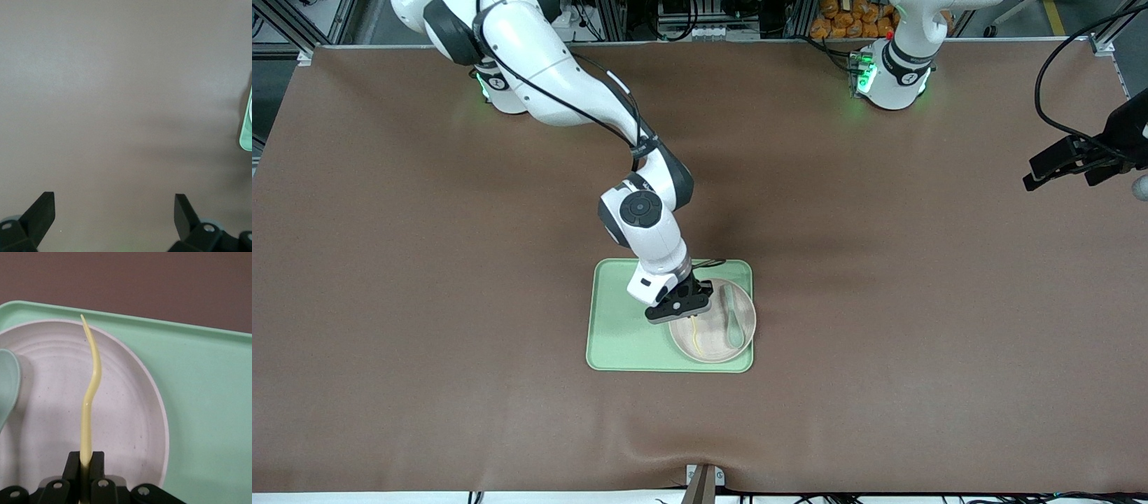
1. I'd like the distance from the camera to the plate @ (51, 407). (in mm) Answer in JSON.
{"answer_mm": 213}
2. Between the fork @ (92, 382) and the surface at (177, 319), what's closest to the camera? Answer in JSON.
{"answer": "fork @ (92, 382)"}
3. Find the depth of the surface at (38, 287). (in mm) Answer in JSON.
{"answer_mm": 242}
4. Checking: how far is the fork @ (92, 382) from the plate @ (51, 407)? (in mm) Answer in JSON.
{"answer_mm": 66}
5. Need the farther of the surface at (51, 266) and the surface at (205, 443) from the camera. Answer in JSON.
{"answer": "surface at (51, 266)"}
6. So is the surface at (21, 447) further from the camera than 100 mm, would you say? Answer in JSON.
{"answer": true}
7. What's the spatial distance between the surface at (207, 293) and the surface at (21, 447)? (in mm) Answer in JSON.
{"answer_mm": 220}
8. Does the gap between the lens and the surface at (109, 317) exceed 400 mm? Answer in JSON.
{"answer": false}
